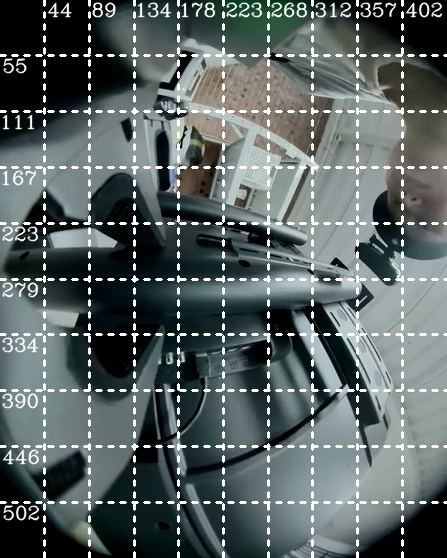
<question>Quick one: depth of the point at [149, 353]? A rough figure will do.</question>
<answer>6 centimetres.</answer>
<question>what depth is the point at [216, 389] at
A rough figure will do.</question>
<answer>13 centimetres.</answer>
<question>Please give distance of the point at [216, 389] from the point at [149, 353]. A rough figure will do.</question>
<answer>12 centimetres.</answer>
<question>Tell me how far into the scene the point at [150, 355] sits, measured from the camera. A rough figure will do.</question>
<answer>6 centimetres.</answer>
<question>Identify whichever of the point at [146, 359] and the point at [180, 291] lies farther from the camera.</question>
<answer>The point at [180, 291].</answer>
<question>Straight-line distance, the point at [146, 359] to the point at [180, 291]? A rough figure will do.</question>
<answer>5 centimetres.</answer>
